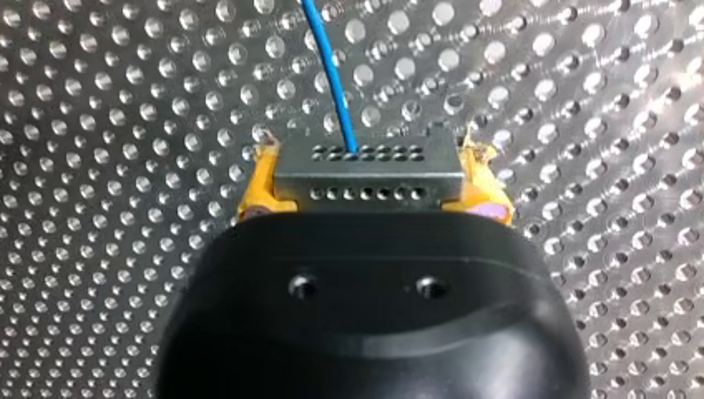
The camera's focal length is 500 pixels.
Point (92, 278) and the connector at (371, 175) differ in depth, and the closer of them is the connector at (371, 175).
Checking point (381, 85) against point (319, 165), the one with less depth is point (319, 165).
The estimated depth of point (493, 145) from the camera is 24 centimeters.
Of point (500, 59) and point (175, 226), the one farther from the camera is point (175, 226).
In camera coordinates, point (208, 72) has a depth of 25 centimeters.
